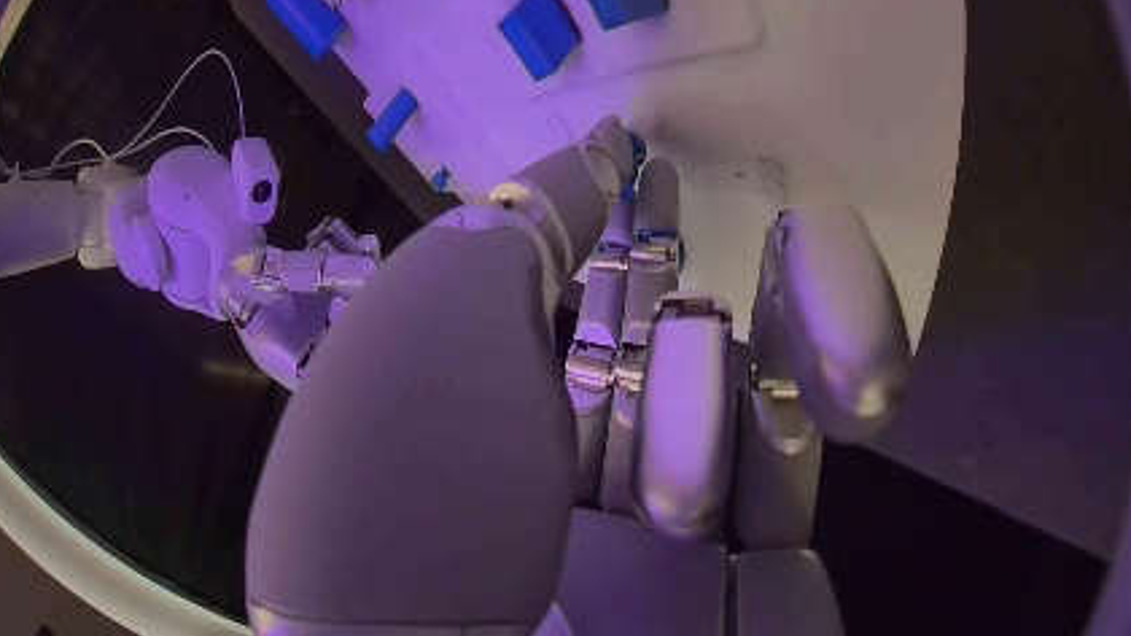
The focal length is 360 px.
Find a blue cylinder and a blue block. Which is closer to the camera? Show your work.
Blue cylinder: at (402, 109), depth ≈ 21.8 cm
Blue block: at (539, 28), depth ≈ 10.2 cm
Comparison: 10.2 < 21.8
Closer: blue block
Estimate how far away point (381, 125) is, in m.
0.214
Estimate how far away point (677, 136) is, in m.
0.128
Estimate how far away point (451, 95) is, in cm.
20.9
